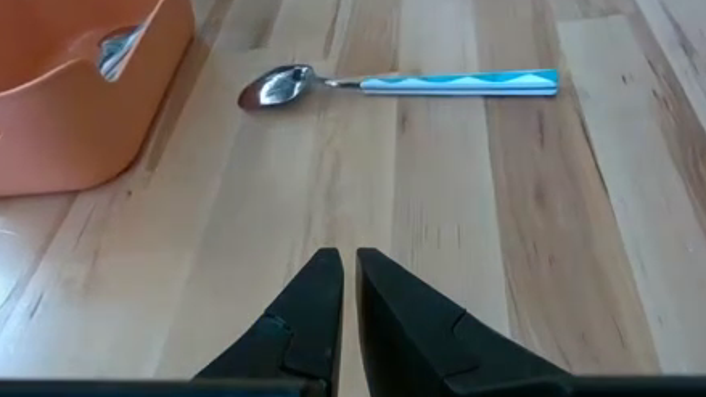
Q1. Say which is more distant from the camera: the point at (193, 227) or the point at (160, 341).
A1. The point at (193, 227).

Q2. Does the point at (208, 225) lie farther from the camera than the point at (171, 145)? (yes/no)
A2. No.

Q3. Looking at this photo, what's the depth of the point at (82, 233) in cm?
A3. 26.0cm.

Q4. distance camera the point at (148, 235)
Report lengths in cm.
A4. 25.2cm.

